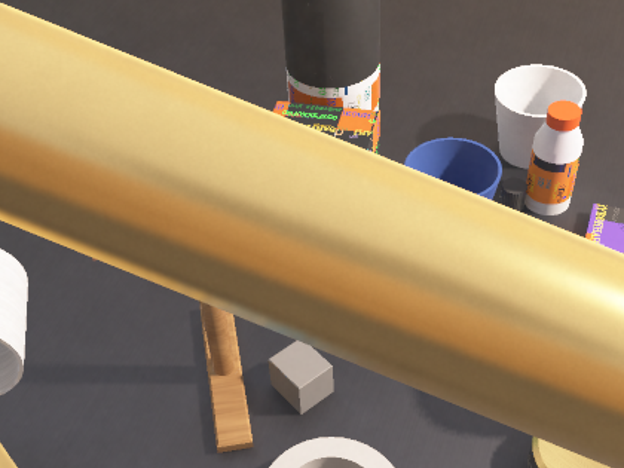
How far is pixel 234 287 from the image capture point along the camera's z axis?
23.0 cm

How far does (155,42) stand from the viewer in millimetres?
1183

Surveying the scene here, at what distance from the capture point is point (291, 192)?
225mm

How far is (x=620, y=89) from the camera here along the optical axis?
3.468 feet

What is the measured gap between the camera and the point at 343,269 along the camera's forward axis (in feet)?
0.735

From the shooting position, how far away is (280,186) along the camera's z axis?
22.4 centimetres

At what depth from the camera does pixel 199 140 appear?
225 mm

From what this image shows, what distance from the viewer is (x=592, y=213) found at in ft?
2.935

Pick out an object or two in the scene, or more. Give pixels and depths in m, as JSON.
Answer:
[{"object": "block", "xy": [300, 376], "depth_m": 0.738}, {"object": "bottle", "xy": [332, 18], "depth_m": 0.774}]
